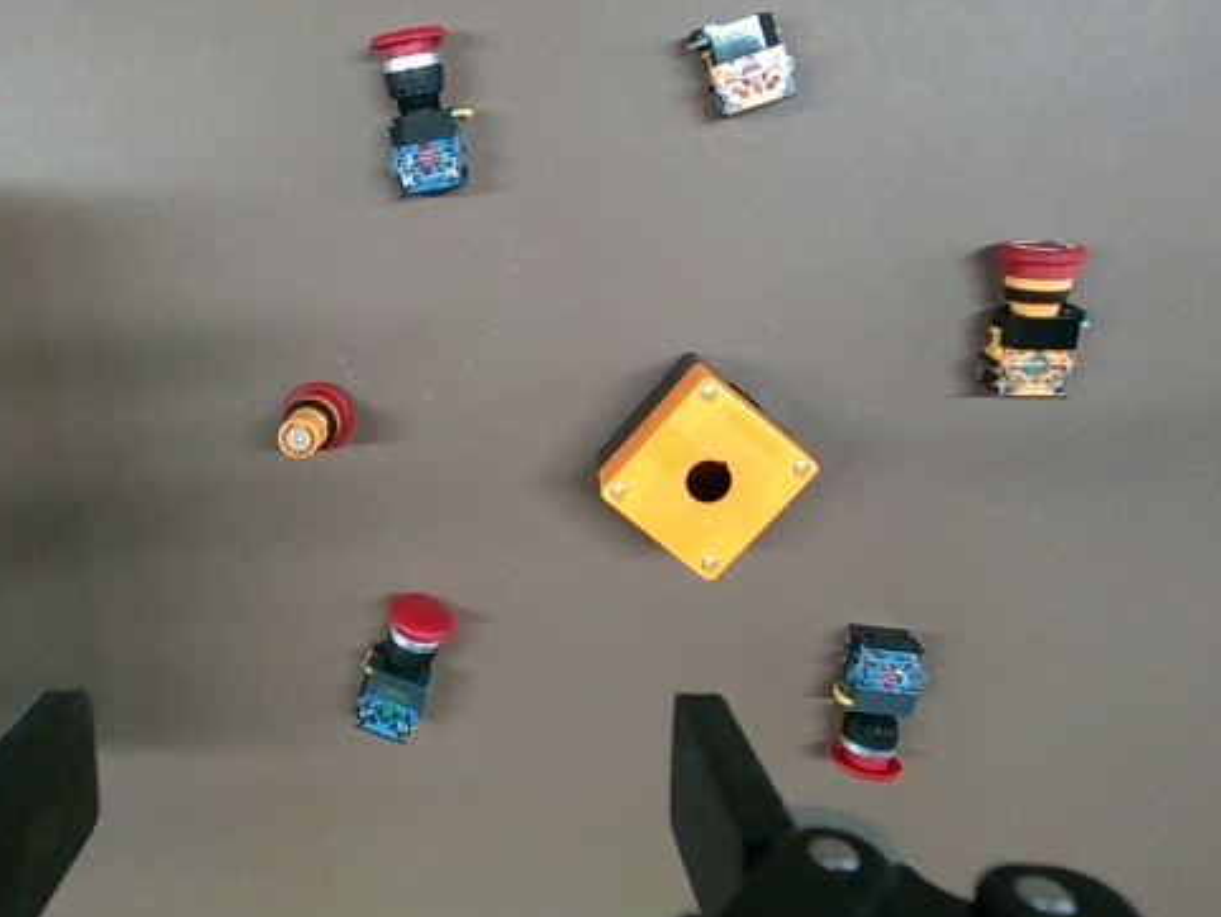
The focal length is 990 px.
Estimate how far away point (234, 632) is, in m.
0.578
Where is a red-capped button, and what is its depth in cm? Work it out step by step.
Position in the image: (421, 619)
Endpoints: (391, 619), (454, 619)
Size in pixels = 454 - 391 = 63 px
Physical size ≈ 3.7 cm
Distance = focal length × physical size / size in pixels = 990 × 3.7 / 63 = 58.1 cm
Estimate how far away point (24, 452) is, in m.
0.563
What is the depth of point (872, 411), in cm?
51.3
